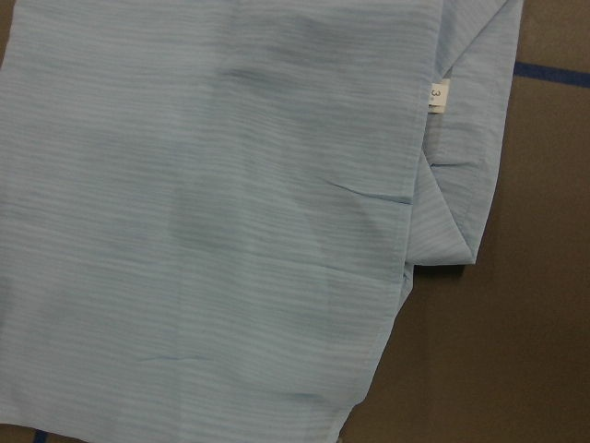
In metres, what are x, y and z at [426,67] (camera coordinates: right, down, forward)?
(0.090, -0.106, 0.295)

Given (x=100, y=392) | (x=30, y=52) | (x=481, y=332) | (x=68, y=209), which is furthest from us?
(x=30, y=52)

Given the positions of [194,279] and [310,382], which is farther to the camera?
[194,279]

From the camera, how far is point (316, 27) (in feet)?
1.021

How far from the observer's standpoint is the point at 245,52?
317 millimetres

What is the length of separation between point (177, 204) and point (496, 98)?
23.5 cm

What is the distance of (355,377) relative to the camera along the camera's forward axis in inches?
11.12

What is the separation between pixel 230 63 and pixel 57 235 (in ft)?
0.609

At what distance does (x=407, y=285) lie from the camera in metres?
0.286

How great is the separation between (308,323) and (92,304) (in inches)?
6.27

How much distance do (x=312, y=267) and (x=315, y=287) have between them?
14 mm

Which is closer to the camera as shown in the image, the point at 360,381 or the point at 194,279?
the point at 360,381

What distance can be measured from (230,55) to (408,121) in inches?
5.54

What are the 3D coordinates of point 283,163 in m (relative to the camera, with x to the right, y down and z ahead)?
(-0.009, -0.040, 0.306)

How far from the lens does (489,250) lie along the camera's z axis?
0.281 metres

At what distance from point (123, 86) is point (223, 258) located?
159 millimetres

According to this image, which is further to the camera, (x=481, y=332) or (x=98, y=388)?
(x=98, y=388)

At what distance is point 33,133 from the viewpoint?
13.36 inches

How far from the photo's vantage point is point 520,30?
292mm

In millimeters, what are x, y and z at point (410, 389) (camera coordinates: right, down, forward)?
(75, 110, 278)

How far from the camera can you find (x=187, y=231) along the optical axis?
1.017 feet

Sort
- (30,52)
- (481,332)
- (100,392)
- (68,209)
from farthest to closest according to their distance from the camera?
(30,52), (68,209), (100,392), (481,332)

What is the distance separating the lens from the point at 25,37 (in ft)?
1.148
